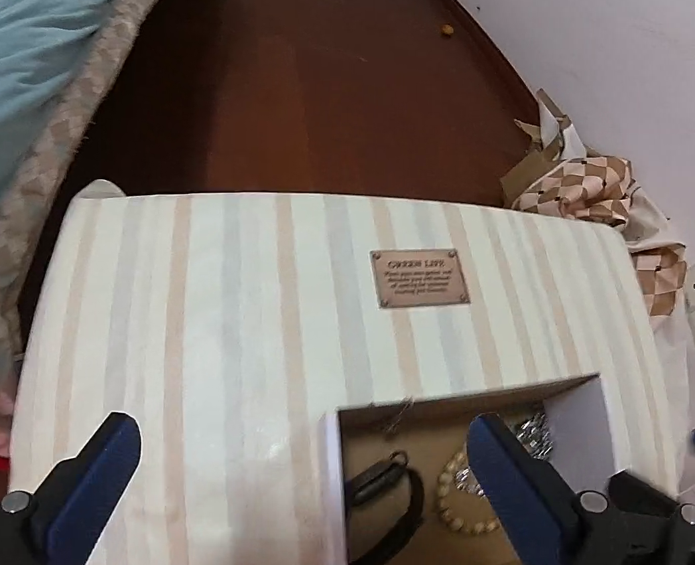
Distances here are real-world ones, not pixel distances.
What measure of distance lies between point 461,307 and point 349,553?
195 millimetres

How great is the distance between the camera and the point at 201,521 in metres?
0.211

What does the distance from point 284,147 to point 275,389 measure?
2.720ft

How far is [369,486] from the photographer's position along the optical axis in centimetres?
20.8

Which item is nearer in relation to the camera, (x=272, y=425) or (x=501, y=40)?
(x=272, y=425)

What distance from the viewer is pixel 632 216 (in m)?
0.738

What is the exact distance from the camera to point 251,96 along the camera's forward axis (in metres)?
1.053

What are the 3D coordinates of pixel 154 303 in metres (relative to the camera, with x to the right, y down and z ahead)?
(-0.140, 0.014, 0.273)

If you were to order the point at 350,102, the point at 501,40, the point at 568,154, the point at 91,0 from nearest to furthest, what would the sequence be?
the point at 91,0 → the point at 568,154 → the point at 350,102 → the point at 501,40

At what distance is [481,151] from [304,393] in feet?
3.346

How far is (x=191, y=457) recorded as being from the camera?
0.751ft

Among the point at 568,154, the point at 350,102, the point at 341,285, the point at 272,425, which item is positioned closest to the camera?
the point at 272,425

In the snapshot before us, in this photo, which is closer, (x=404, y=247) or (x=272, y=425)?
(x=272, y=425)

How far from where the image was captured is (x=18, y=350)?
28.7cm

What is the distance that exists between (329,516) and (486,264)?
0.786 ft

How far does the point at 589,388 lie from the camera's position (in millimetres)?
227

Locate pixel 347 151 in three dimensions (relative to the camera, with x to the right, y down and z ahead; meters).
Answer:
(0.006, -0.332, 0.995)

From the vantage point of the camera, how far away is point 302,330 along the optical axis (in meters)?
0.281

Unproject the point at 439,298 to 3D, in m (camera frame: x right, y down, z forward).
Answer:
(0.071, 0.012, 0.309)

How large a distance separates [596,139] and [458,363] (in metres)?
0.965

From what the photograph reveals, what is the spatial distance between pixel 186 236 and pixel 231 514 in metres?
0.209

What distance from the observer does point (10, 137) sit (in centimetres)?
25.8

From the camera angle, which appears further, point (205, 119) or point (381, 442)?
point (205, 119)
